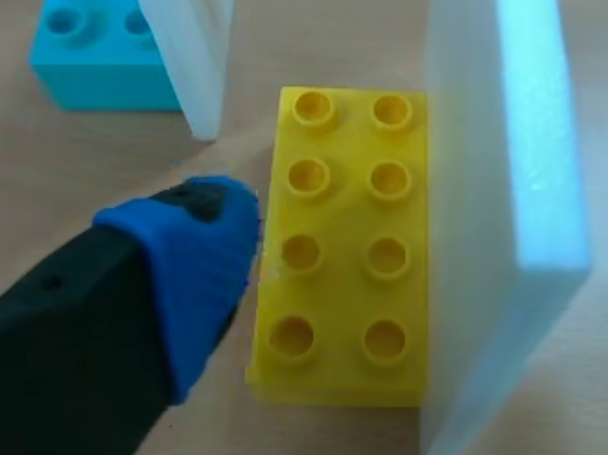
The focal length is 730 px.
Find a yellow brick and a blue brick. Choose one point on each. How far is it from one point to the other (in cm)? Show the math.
Yellow brick: pixel (343, 242), depth ≈ 13.9 cm
Blue brick: pixel (100, 52), depth ≈ 15.1 cm
Difference in the image plane ≈ 6.5 cm
Depth difference = 15.1 - 13.9 = 1.2 cm
Distance = √(difference in the image plane² + depth difference²) = √(6.5² + 1.2²) = 6.6 cm
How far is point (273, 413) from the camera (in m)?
0.141
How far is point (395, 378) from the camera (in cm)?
12.9
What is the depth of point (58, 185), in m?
0.157
